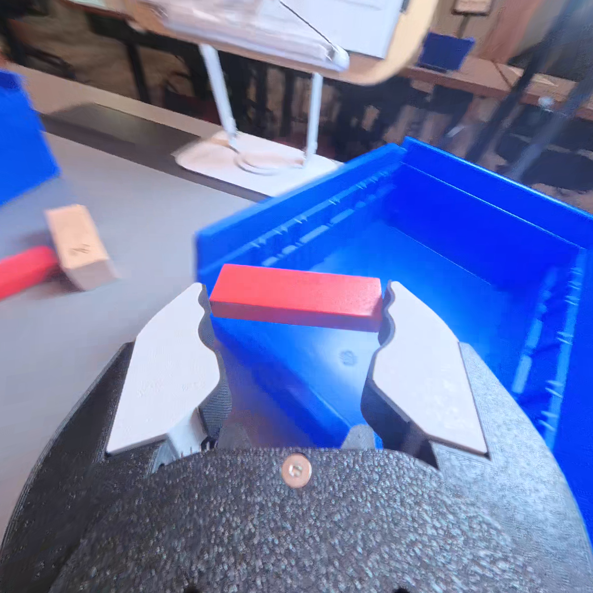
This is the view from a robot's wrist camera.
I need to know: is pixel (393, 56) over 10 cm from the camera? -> Yes.
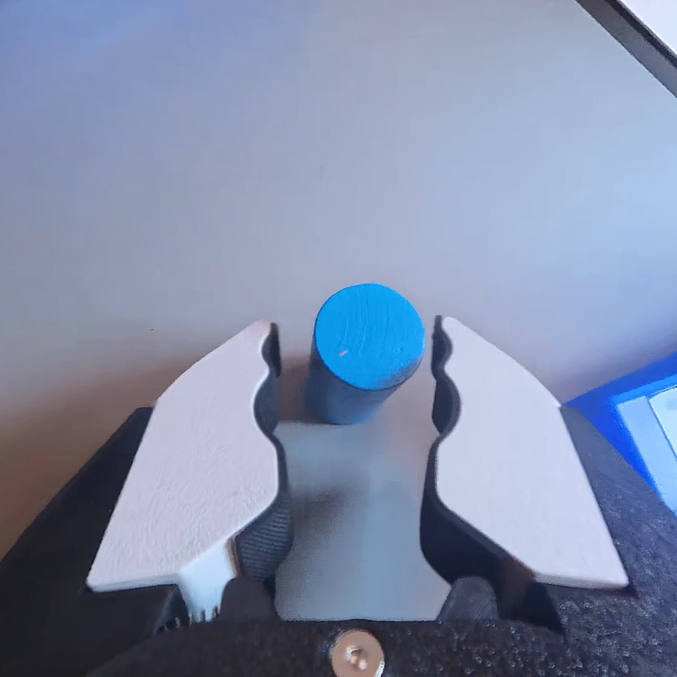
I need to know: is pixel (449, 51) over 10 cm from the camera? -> Yes.
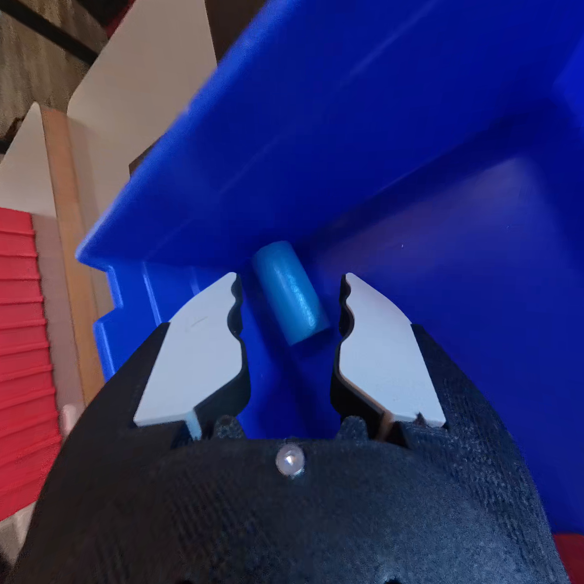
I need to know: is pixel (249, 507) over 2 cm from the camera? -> Yes.
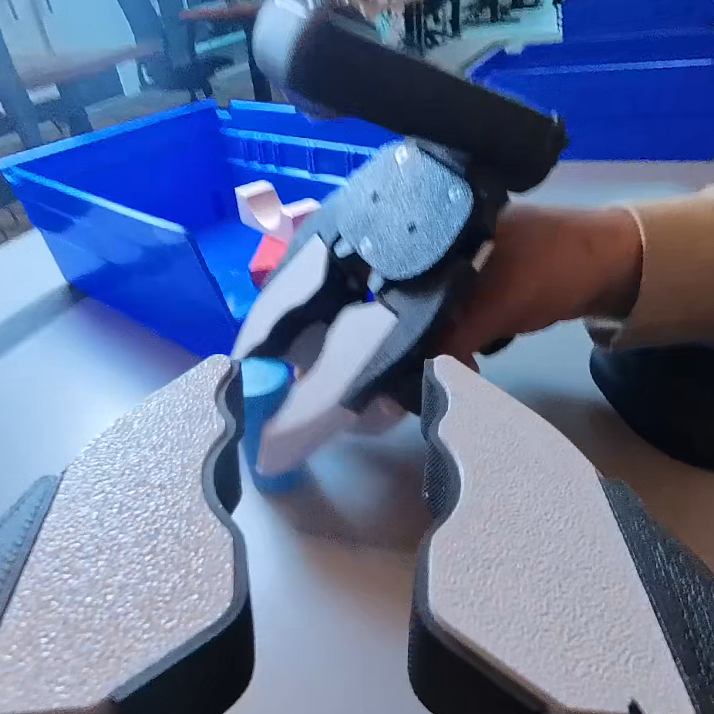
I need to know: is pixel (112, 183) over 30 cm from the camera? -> Yes.
